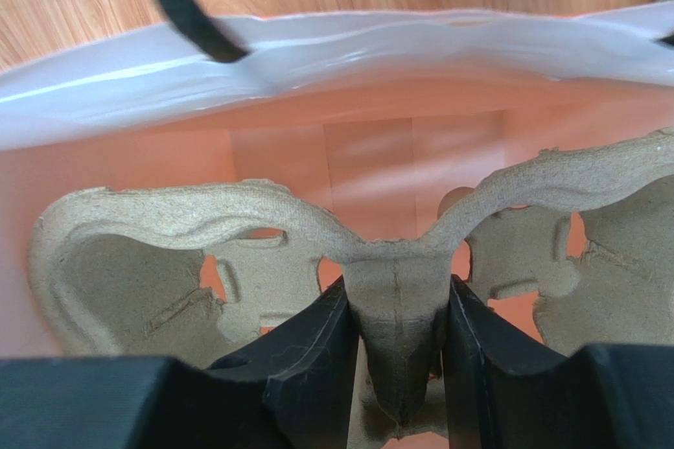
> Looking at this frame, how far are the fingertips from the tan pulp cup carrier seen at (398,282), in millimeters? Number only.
44
